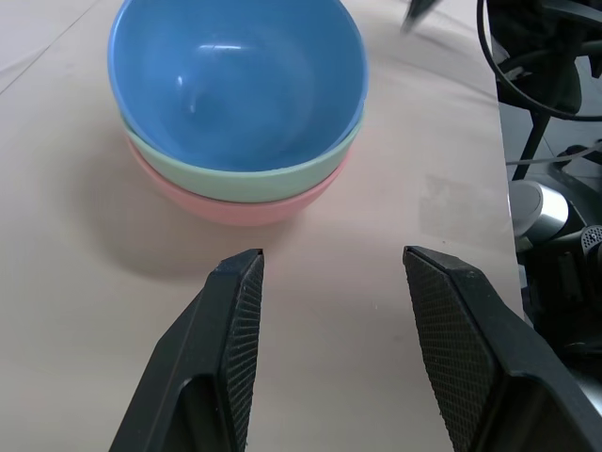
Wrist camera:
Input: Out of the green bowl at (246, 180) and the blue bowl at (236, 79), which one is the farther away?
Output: blue bowl
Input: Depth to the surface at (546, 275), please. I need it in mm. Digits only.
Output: 371
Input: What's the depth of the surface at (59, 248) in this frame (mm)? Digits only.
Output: 221
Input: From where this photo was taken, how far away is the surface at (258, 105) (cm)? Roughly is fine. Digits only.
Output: 25
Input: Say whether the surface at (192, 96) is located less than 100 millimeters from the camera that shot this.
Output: no
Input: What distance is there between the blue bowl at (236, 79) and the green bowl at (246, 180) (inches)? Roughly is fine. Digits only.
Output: 5
